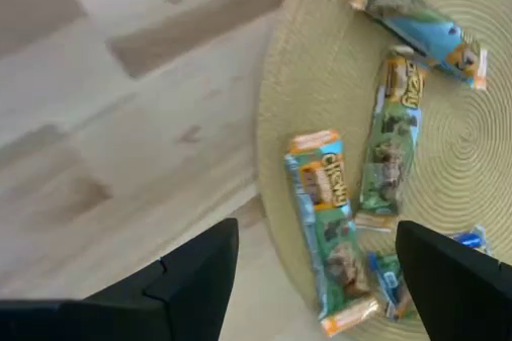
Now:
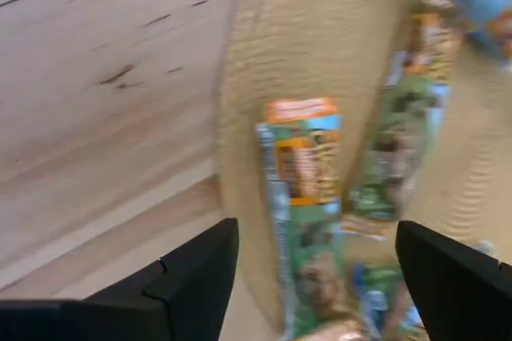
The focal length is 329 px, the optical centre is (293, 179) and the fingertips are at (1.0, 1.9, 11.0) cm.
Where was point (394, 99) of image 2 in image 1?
[382, 123]
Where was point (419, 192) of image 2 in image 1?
[411, 190]
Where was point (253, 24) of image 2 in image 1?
[274, 86]
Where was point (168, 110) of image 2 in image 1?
[223, 153]
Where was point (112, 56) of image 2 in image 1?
[185, 122]
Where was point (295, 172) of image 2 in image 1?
[316, 186]
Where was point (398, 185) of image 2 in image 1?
[393, 187]
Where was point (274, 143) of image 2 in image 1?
[298, 167]
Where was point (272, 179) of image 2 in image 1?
[300, 193]
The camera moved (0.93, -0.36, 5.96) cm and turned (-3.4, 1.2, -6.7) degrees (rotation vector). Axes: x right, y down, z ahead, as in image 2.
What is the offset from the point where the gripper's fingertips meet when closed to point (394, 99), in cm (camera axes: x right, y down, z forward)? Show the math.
Same point in image 1: (382, 123)
Lens distortion: small, but there's too little parallax to triangulate reliably
Depth ≈ 17.8 cm
Right of the camera = (x - centre x) × depth / focal length = (394 - 293) × 17.8 / 329 = 5.5 cm
Down from the camera = (y - centre y) × depth / focal length = (99 - 179) × 17.8 / 329 = -4.3 cm
From the fingertips = (right, down, depth) - fingertips = (5.5, -4.3, 17.8) - (1.0, 1.9, 11.0) = (4.5, -6.2, 6.8) cm
Between the fingers? no
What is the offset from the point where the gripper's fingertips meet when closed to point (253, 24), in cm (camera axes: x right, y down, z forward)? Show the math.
Same point in image 1: (274, 86)
Lens distortion: small
Corrected for the turn = (274, 86) rotated by (3.4, -1.2, 6.7) degrees = (279, 62)
Disparity in y = 62 - 24 = 38 px
Pixels from centre = 62 - 179 = -117 px
Depth = (focal length × move down - pixels from centre × move ahead) / disparity = (329 × (-0.36) - (-117) × 5.96) / 38 = (-118.44 - (-697.32)) / 38 = 578.88 / 38 = 15.2 cm
Right of the camera = (x - centre x) × depth / focal length = (253 - 293) × 15.2 / 329 = -1.8 cm
Down from the camera = (y - centre y) × depth / focal length = (24 - 179) × 15.2 / 329 = -7.2 cm
From the fingertips = (right, down, depth) - fingertips = (-1.8, -7.2, 15.2) - (1.0, 1.9, 11.0) = (-2.8, -9.1, 4.2) cm
Between the fingers? no
